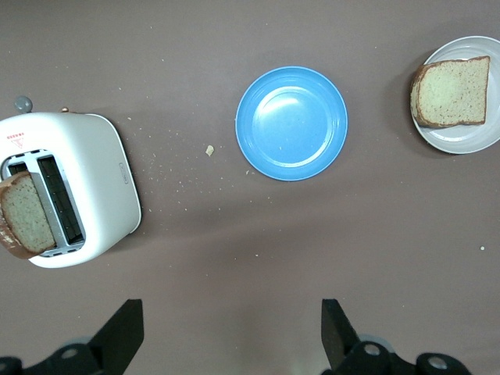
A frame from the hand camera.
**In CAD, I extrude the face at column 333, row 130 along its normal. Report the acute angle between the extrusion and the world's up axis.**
17 degrees

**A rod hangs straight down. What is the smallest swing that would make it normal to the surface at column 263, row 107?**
8 degrees

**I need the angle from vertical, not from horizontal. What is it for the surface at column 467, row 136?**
81 degrees

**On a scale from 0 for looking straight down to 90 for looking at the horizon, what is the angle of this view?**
10 degrees

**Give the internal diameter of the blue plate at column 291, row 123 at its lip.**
0.186 metres

